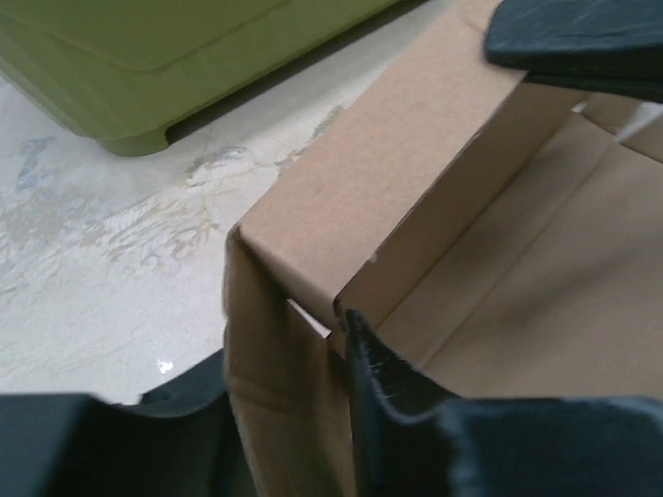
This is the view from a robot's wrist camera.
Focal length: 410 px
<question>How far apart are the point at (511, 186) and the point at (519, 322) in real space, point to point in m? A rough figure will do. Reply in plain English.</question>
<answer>A string stretched from the point at (511, 186) to the point at (519, 322) would measure 0.08 metres.</answer>
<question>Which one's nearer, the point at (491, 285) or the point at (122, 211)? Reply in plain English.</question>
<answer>Of the two, the point at (491, 285) and the point at (122, 211), the one nearest the camera is the point at (491, 285).</answer>
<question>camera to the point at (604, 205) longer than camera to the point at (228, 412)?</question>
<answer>yes</answer>
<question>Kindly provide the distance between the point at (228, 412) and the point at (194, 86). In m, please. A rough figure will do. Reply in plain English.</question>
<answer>The real-world distance between the point at (228, 412) and the point at (194, 86) is approximately 0.25 metres.</answer>
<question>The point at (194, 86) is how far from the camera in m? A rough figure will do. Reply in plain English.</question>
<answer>The distance between the lens and the point at (194, 86) is 0.26 metres.</answer>
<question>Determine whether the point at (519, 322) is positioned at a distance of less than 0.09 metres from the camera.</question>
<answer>no</answer>
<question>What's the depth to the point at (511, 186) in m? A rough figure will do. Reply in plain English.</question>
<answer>The scene depth at the point at (511, 186) is 0.22 metres.</answer>
